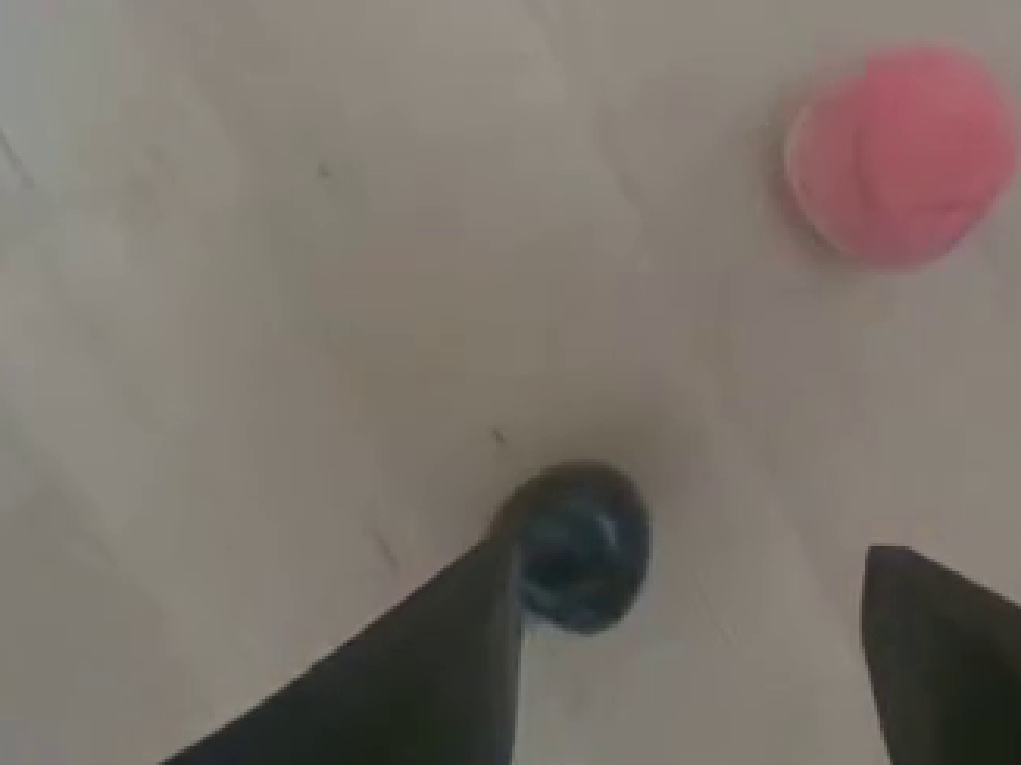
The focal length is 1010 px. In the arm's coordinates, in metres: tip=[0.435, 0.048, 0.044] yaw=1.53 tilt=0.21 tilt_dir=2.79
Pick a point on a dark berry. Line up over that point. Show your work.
Dark berry: at (576, 547)
Spot straight below the gripper: (659, 495)
Offset right in the picture ~ -0.014 m
Offset up in the picture ~ -0.004 m
Picture right, in the arm's axes = (cos(yaw), sin(yaw)) = (cos(1.53), sin(1.53)) = (0.041, 0.999)
Picture up, in the arm's axes = (-sin(yaw), cos(yaw)) = (-0.999, 0.041)
Move = offset right * picture right + offset up * picture up = -0.014 * (0.041, 0.999) + (-0.004) * (-0.999, 0.041) = (0.003, -0.014) m
New position = tip + move = (0.435, 0.048) + (0.003, -0.014) = (0.438, 0.034) m
Distance to move = sqrt(0.003**2 + (-0.014)**2) = 0.014 m
Already lined up (within 0.02 m)? 0.014 < 0.02, so yes
